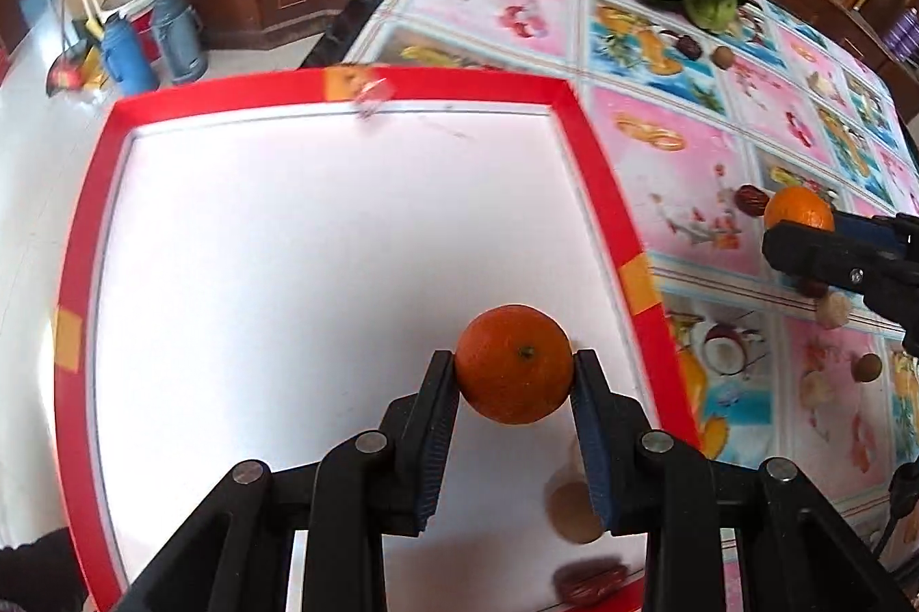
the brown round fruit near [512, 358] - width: 3.1 centimetres
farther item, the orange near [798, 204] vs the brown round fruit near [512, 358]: The orange
